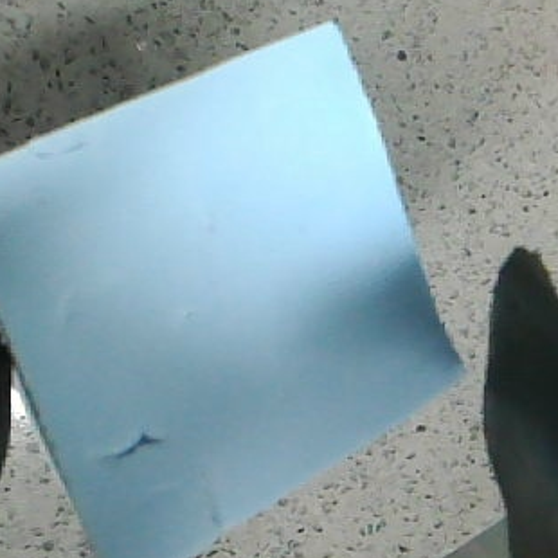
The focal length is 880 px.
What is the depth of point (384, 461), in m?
0.259
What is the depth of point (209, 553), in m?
0.243
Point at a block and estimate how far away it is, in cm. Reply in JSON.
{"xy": [191, 258], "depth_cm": 12.1}
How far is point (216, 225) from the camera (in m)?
0.122
